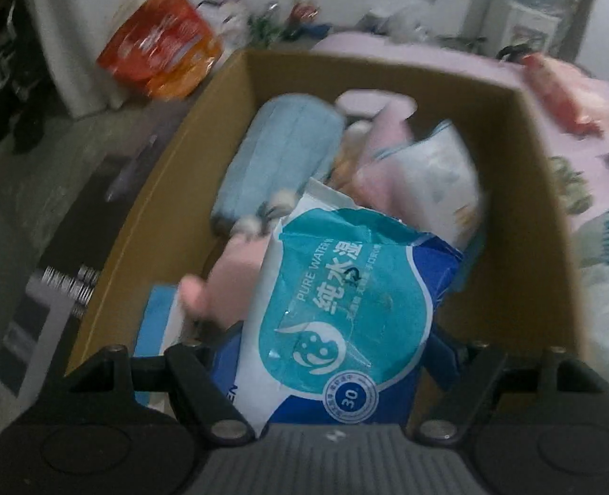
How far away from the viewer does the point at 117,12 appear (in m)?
0.94

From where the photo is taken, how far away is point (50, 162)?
114.3 cm

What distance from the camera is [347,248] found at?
134mm

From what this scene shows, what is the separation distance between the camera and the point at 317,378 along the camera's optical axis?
113 mm

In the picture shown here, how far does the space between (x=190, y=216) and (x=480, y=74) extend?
0.53 meters

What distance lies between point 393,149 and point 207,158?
0.16 m

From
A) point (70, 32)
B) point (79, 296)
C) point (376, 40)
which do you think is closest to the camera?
point (79, 296)

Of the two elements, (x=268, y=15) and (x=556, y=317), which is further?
(x=268, y=15)

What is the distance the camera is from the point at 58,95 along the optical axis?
133.3 cm

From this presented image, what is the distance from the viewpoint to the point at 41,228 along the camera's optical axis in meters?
0.98

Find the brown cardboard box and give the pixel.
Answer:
(544,205)

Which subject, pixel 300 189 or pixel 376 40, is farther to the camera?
pixel 376 40

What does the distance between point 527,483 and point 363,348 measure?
0.08m

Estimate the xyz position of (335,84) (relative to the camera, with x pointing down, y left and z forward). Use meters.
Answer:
(-0.163, -0.029, 0.328)

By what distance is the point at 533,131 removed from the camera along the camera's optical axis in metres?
0.24

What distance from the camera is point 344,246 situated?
134 millimetres

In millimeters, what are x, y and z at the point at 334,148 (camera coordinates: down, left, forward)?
(-97, -28, 339)

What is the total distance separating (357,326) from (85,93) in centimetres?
154.7
